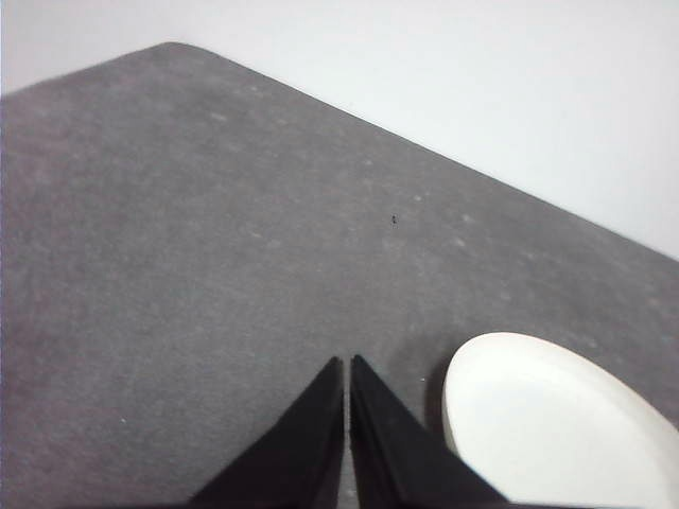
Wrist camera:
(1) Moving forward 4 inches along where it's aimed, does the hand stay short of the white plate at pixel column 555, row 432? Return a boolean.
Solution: True
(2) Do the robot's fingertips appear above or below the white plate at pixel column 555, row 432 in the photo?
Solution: Above
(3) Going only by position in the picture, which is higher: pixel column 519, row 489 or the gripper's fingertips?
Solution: The gripper's fingertips
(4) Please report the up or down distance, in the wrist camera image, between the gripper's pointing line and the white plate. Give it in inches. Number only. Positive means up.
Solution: -6.0
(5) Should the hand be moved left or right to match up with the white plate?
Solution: right
